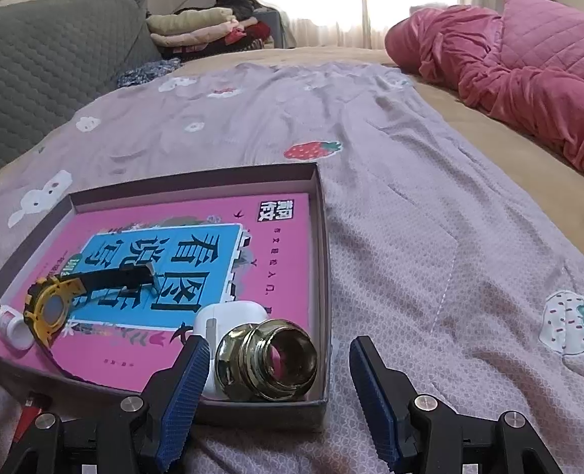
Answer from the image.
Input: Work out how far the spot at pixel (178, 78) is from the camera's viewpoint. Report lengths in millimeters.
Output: approximately 866 mm
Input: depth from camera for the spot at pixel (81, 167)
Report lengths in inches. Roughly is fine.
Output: approximately 17 in
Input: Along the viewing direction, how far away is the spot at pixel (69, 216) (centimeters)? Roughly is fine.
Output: approximately 31 cm
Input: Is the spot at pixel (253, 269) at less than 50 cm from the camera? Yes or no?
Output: yes
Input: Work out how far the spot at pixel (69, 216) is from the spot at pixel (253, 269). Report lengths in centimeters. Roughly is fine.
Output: approximately 26 cm
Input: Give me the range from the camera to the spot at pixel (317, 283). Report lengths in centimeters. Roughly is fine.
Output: approximately 20 cm
